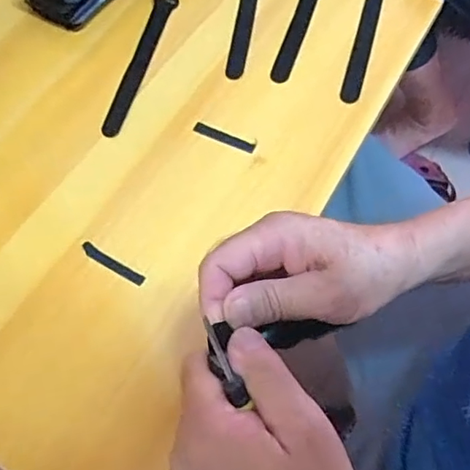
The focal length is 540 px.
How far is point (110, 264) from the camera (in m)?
0.429
